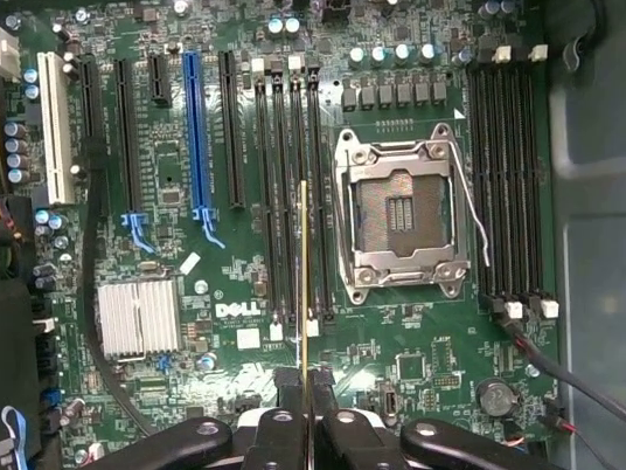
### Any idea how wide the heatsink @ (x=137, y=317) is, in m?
approximately 0.047 m

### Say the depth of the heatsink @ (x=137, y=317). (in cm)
approximately 27.1 cm

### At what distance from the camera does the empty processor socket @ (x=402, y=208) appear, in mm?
approximately 271 mm

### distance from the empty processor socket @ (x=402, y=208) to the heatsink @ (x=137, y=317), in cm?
approximately 16.9 cm

